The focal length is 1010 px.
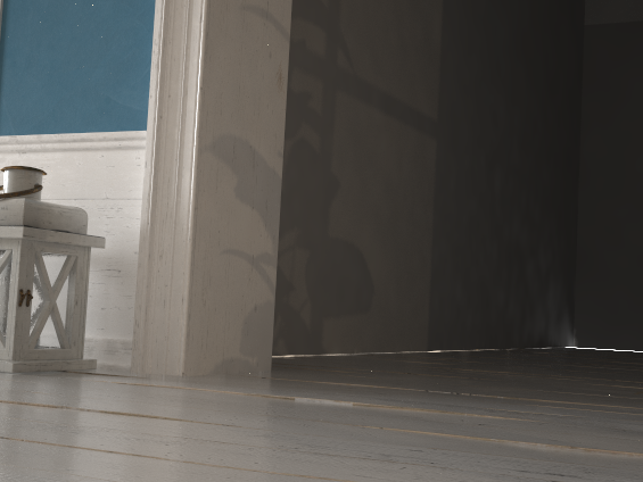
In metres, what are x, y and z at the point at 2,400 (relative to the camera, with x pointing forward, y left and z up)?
(1.62, 0.51, -0.25)

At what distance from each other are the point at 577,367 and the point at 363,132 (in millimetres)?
1335

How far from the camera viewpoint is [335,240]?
13.5ft

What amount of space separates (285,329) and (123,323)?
50.4 inches

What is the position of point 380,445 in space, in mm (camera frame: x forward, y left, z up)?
(1300, -77, -264)

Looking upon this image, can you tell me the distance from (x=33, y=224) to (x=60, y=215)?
96 mm

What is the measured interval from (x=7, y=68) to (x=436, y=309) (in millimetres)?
2915

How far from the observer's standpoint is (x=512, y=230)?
20.9ft

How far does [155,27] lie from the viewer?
2493mm

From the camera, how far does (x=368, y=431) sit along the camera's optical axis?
4.78 feet

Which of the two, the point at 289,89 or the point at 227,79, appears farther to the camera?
the point at 289,89

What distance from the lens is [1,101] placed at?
9.11ft

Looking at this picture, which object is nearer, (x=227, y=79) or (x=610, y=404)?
(x=610, y=404)

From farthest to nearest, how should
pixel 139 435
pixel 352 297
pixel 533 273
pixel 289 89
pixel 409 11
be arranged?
pixel 533 273, pixel 409 11, pixel 352 297, pixel 289 89, pixel 139 435

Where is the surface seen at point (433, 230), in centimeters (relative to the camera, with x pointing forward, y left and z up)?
(511, -57, 6)

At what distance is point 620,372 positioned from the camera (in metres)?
3.79

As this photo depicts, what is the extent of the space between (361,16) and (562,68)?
362 centimetres

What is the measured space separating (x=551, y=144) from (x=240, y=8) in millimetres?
4997

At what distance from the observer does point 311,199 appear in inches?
154

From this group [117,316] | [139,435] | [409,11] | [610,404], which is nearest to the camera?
[139,435]

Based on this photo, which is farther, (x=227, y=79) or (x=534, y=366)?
(x=534, y=366)

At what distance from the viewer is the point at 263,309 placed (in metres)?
2.73

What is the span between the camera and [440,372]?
315 centimetres
